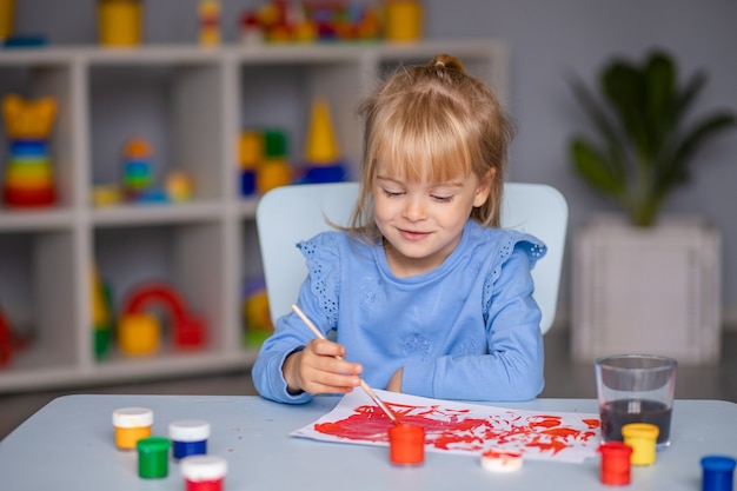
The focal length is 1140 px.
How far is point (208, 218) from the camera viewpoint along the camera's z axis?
3.25 m

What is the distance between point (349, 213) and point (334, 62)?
6.08 feet

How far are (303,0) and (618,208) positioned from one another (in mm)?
1286

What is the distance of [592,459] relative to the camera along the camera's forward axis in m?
1.03

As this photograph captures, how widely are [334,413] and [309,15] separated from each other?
7.99ft

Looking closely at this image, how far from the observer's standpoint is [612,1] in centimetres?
386

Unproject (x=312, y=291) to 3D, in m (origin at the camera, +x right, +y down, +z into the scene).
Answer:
(-0.07, 0.06, 1.48)

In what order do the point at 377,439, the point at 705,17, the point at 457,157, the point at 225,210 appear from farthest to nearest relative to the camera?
1. the point at 705,17
2. the point at 225,210
3. the point at 457,157
4. the point at 377,439

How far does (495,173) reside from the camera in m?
1.52

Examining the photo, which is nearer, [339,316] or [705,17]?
[339,316]

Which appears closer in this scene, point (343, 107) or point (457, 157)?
point (457, 157)

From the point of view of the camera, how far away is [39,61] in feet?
9.91

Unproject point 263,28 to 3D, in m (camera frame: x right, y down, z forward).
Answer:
(-0.31, -0.64, 3.37)

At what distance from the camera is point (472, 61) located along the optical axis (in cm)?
354

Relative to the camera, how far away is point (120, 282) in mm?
3678

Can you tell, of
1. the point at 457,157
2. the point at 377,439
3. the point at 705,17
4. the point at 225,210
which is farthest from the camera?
the point at 705,17

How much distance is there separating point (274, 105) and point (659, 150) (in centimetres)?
124

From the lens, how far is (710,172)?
12.7ft

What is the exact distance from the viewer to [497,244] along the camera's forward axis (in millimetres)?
1486

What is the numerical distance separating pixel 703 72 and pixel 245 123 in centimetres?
155

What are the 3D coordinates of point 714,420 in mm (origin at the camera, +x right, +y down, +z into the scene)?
(356, 181, 1171)

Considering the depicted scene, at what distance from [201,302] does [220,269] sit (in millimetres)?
169

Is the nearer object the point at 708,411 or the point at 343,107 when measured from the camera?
the point at 708,411
